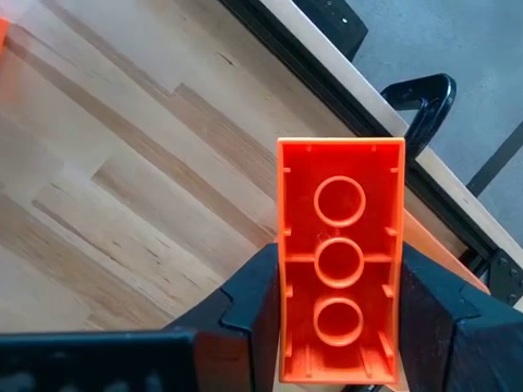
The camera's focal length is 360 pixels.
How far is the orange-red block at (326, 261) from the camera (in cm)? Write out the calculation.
Actual span ≈ 3.0 cm
Endpoints: (280, 261), (400, 261)
Span in the image = 400 − 280 = 120 px
Depth = focal length × actual span / span in the image = 360 × 3.0 / 120 = 9.0 cm
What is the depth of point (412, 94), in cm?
35.5
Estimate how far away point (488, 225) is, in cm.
37.3
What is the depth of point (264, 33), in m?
0.30
